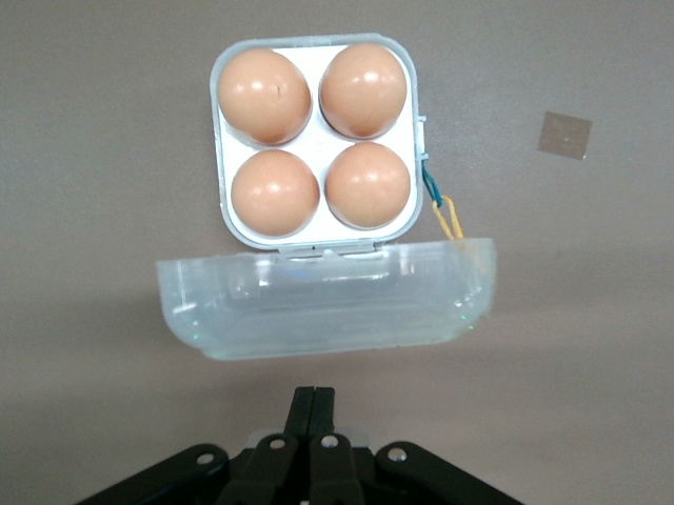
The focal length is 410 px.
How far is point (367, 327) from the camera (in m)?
0.125
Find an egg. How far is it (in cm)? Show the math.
Position in the image: (263, 89)
Endpoints: (234, 127), (295, 66)
Size in pixels = sqrt((295 - 234)^2 + (127 - 66)^2) = 86 px
True size ≈ 3.9 cm
Distance from the camera = focal length * true size / size in pixels = 410 * 3.9 / 86 = 18.6 cm
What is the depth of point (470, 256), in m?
0.123
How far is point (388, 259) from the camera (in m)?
0.127
